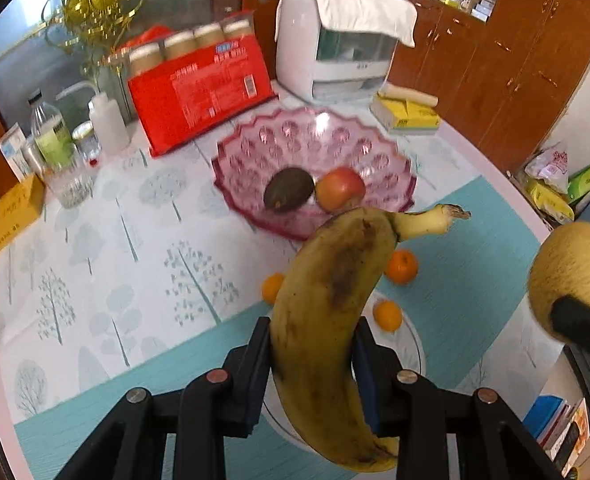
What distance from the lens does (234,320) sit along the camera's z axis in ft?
0.974

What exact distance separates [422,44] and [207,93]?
2.022 metres

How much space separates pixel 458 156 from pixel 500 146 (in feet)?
4.776

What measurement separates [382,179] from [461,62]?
5.995ft

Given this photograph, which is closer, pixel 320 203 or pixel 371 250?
pixel 371 250

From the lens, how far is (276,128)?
1.389 ft

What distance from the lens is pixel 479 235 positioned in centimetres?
39.9

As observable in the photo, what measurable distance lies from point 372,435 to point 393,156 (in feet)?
1.252

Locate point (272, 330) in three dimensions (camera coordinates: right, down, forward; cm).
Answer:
(-0.9, 3.5, 10.4)

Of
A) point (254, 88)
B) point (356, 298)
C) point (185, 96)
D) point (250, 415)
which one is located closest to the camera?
point (250, 415)

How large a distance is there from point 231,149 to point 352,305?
33.2cm

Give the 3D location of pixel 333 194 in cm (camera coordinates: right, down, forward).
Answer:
(4.9, -5.8, 34.4)

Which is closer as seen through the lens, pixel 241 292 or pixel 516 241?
pixel 241 292

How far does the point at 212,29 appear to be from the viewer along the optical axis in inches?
15.03

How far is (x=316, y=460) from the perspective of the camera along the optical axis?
0.215 meters

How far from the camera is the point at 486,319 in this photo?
31.4 cm

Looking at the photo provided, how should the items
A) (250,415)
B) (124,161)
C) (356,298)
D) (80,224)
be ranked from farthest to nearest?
(124,161) > (80,224) > (356,298) > (250,415)

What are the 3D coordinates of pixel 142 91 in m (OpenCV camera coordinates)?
(-0.247, -0.241, 0.344)

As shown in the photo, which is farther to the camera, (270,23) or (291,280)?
(270,23)

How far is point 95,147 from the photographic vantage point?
428mm

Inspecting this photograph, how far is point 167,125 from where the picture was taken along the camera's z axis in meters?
0.401

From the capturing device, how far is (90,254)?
325 millimetres

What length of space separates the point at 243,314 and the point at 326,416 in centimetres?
22.1
